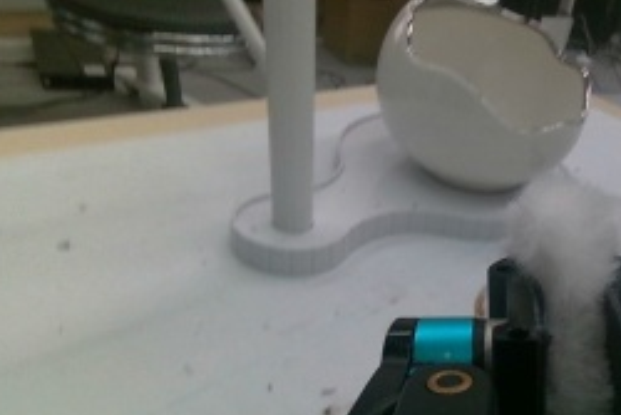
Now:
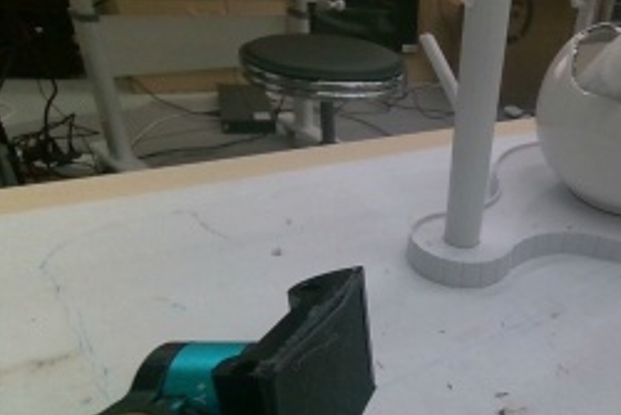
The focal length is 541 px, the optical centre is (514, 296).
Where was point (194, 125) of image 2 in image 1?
[5, 79]
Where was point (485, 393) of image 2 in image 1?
[310, 392]
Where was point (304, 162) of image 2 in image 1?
[115, 134]
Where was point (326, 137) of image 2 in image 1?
[171, 100]
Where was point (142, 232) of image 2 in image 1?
out of view
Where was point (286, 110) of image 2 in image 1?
[126, 64]
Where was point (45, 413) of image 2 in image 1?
out of view
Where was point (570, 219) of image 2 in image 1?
[416, 197]
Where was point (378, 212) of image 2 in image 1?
[200, 193]
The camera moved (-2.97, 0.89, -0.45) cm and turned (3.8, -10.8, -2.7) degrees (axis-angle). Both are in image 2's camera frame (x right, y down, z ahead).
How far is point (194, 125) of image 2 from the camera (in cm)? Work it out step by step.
Same point in image 1: (5, 79)
Lens distortion: small
Without the rotation = (5, 79) rotated by (-3.8, 10.8, 2.7) degrees = (186, 128)
Disparity in x = 186 − 194 = -8 px, too small to triangulate
Depth by eye ≈ 191.7 cm
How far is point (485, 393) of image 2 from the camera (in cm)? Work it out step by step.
Same point in image 1: (310, 392)
Lens distortion: small
Without the rotation = (310, 392) rotated by (-3.8, 10.8, 2.7) degrees = (413, 417)
Disparity in x = 413 − 485 = -72 px
Pixels from centre = 413 − 514 = -101 px
Depth = (focal length × move right − pixels from centre × move ahead) / disparity = (541 × (-2.97) − (-101) × (-0.45)) / (-72) = (-1606.77 − 45.45) / (-72) = -1652.22 / (-72) = 22.9 cm
